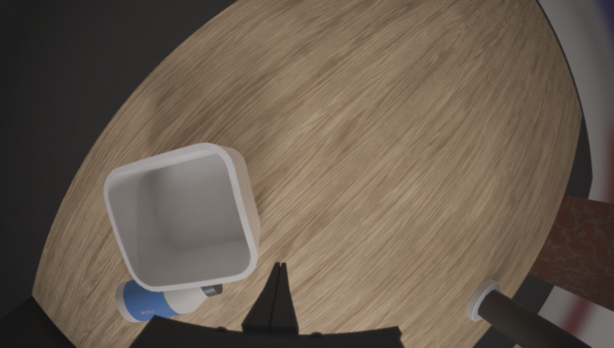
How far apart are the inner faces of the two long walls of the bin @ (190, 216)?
0.095 m
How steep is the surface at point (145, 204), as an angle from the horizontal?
90 deg
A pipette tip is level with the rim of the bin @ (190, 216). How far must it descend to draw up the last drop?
0.080 m
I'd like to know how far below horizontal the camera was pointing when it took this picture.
79 deg
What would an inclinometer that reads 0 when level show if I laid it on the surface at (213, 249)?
90 deg
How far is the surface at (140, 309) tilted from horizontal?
2 deg
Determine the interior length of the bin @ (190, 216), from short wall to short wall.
0.106 m
